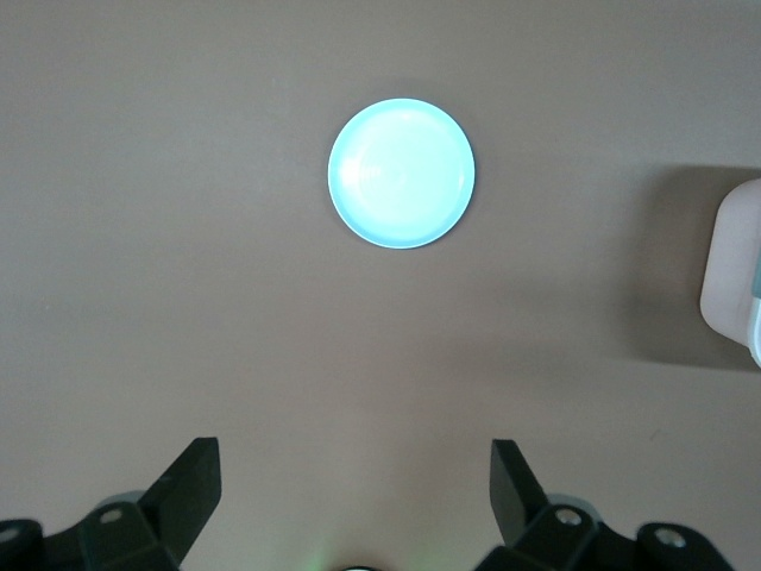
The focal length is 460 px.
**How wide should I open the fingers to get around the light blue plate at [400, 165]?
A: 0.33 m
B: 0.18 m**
B

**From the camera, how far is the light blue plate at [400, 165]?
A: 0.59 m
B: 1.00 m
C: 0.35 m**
A

